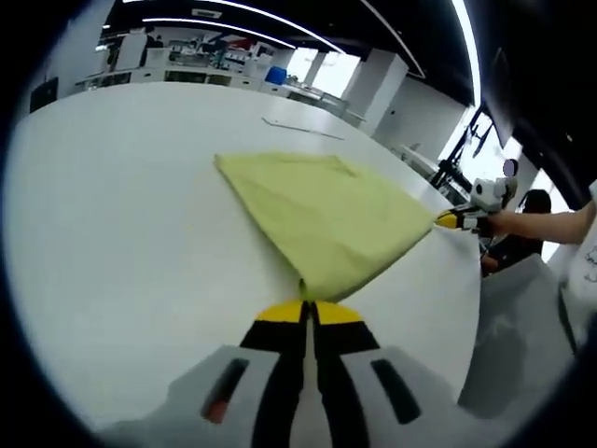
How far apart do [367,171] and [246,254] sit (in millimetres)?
354

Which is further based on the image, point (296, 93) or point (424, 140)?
point (424, 140)

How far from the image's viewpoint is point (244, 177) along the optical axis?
0.21 metres

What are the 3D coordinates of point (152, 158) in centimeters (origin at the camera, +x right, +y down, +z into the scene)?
(-18.5, -7.5, 17.4)

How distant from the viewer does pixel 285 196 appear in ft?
0.69

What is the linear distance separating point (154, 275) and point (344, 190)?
25.7 centimetres

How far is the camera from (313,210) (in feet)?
0.70

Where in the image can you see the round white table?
(112, 215)

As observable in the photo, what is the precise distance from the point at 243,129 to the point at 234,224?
263 mm

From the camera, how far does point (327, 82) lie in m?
4.83

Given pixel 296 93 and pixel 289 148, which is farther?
pixel 296 93

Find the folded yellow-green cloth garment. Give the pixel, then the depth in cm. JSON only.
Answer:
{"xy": [322, 210], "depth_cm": 21.9}

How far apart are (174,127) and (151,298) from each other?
29.3 cm

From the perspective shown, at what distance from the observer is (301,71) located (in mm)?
5201

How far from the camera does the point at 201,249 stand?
0.420 feet

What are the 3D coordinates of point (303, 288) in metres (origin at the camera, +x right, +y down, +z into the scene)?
(-0.003, 0.049, 0.139)

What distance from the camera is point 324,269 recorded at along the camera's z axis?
0.503 ft

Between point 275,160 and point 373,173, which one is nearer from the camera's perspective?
point 275,160

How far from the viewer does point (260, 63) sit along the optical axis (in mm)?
1894
